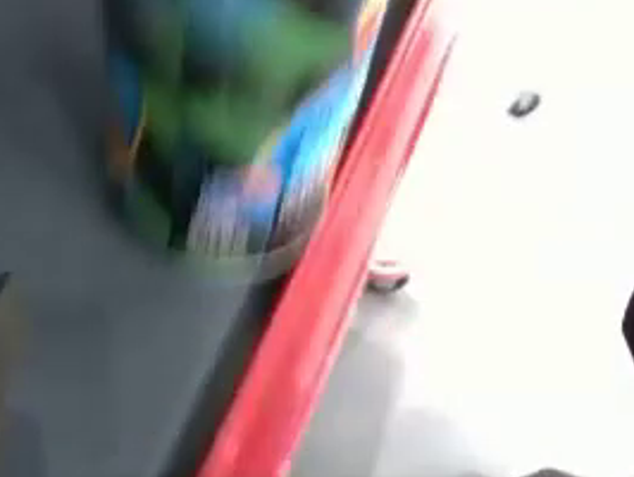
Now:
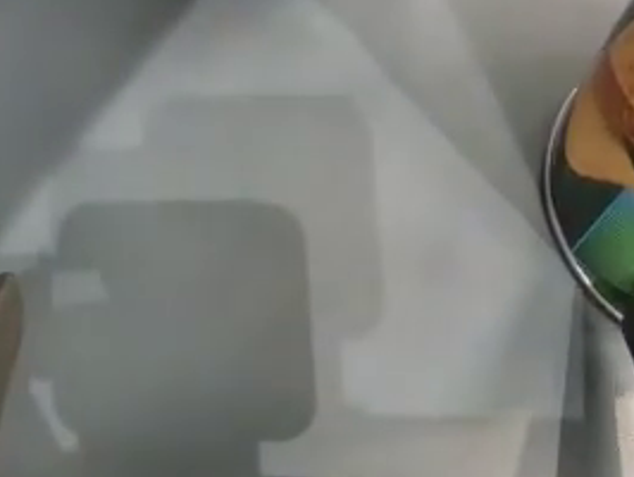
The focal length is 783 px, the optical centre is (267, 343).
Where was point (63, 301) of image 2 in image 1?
out of view
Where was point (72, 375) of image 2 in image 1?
out of view
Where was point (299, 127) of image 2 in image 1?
out of view
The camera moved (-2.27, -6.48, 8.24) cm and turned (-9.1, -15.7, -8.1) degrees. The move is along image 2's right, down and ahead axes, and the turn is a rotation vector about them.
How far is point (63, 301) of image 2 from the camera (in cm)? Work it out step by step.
Match in image 1: out of view, so can't triangulate
Depth by eye ≈ 14.9 cm
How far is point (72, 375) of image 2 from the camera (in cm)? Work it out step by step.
Match in image 1: out of view, so can't triangulate
Depth by eye ≈ 14.5 cm
